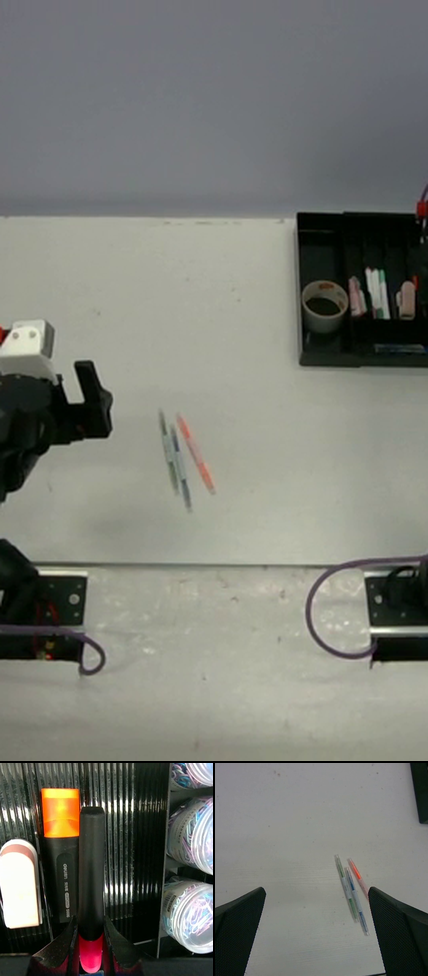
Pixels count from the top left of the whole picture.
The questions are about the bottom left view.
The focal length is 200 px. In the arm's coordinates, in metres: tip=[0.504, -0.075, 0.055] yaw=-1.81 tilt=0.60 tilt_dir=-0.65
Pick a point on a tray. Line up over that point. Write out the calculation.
Tray: at (130, 840)
Spot straight below the gripper: (91, 914)
Gap right in the picture ≈ 0.046 m
Gap up in the picture ≈ 0.048 m
Picture right, in the arm's axes = (cos(yaw), sin(yaw)) = (cos(-1.81), sin(-1.81)) = (-0.237, -0.972)
Picture up, in the arm's axes = (-sin(yaw), cos(yaw)) = (0.972, -0.237)
Move = gap right × picture right + gap up × picture up = 0.046 × (-0.237, -0.972) + 0.048 × (0.972, -0.237) = (0.036, -0.056) m
Goal = tip + move = (0.504, -0.075) + (0.036, -0.056) = (0.540, -0.131) m
Distance to move = √(0.036² + (-0.056)²) = 0.067 m
Lined up before moving (within 0.02 m)? 0.067 ≥ 0.02, so no
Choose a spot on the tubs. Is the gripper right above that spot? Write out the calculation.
Tubs: at (206, 832)
Spot straight below the gripper: (91, 914)
Gap right in the picture ≈ 0.087 m
Gap up in the picture ≈ 0.057 m
Picture right, in the arm's axes = (cos(yaw), sin(yaw)) = (cos(-1.81), sin(-1.81)) = (-0.237, -0.972)
Picture up, in the arm's axes = (-sin(yaw), cos(yaw)) = (0.972, -0.237)
Move = gap right × picture right + gap up × picture up = 0.087 × (-0.237, -0.972) + 0.057 × (0.972, -0.237) = (0.035, -0.098) m
Goal = tip + move = (0.504, -0.075) + (0.035, -0.098) = (0.539, -0.173) m
Distance to move = √(0.035² + (-0.098)²) = 0.104 m
Lined up (within 0.02 m)? 0.104 ≥ 0.02, so no
